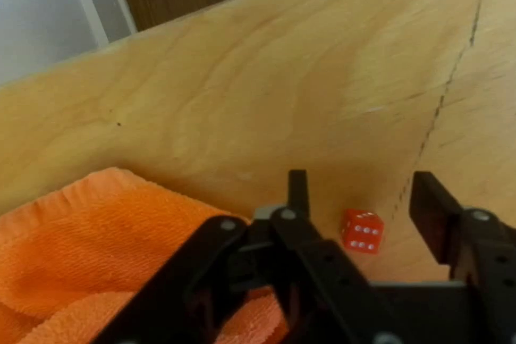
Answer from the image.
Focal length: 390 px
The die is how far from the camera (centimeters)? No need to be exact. ~17 centimeters
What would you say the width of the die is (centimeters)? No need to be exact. ~2 centimeters
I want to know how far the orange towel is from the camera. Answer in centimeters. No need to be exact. ~17 centimeters
